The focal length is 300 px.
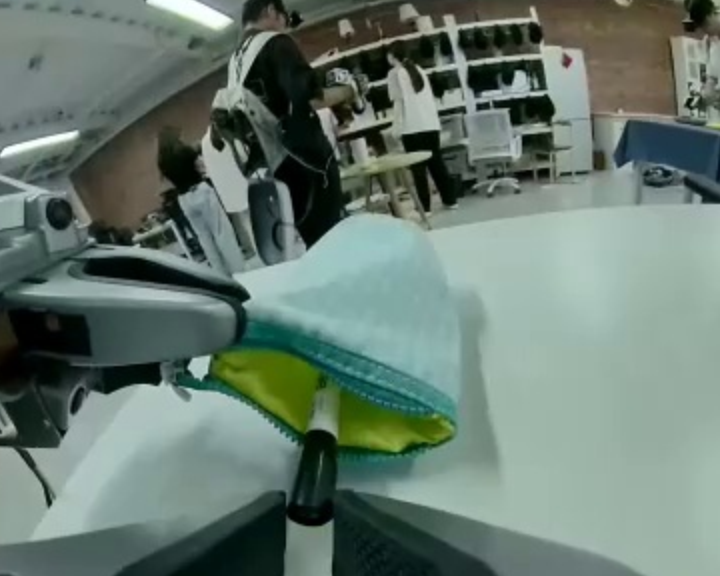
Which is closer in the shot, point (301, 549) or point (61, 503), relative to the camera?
point (301, 549)

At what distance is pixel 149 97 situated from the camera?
355.4 centimetres

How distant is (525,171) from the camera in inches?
138.23

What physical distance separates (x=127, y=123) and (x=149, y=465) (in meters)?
5.592

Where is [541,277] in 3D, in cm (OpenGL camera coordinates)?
(15.9, 1.4, -25.7)

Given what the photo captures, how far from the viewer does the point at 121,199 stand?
4.145 m

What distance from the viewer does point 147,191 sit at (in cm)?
408.6

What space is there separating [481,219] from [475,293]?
2.716 metres

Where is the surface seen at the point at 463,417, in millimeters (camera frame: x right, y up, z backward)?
(57, -67, -152)

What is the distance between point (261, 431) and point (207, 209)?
290.2 centimetres

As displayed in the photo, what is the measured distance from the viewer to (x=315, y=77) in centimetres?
127.2

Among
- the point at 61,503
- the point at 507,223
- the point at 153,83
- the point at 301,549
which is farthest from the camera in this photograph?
the point at 153,83

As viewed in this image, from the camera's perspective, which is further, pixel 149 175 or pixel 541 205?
pixel 149 175

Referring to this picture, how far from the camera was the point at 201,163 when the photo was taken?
250.3 centimetres

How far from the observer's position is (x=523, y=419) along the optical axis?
0.465 ft

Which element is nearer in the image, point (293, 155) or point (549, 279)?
point (549, 279)

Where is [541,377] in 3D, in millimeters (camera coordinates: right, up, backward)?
(107, -48, -163)

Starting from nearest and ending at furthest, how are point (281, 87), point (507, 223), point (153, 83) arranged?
point (507, 223) < point (281, 87) < point (153, 83)

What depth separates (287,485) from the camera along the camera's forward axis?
0.439ft

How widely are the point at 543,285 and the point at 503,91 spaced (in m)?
3.908

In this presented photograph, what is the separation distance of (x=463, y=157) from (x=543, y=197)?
99.9 cm

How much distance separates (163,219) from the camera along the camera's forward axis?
4.016m

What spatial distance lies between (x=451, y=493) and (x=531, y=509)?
0.116ft
